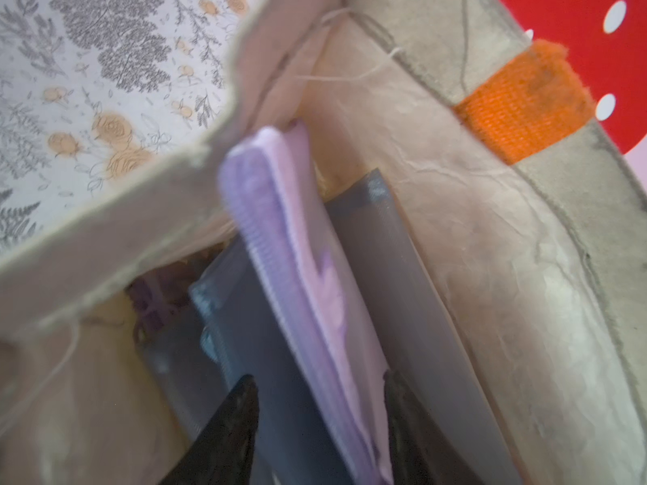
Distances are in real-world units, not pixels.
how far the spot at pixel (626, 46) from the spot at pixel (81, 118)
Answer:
~41.3 cm
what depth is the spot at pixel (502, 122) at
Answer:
~10.7 cm
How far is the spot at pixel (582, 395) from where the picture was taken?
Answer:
~14.2 cm
